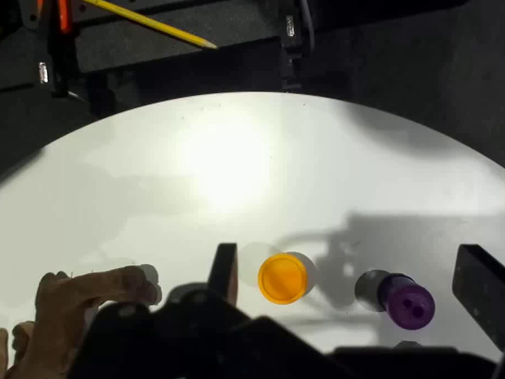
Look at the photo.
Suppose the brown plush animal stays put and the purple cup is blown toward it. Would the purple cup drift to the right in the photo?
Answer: No
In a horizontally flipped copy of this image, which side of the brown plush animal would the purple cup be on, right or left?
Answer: Left
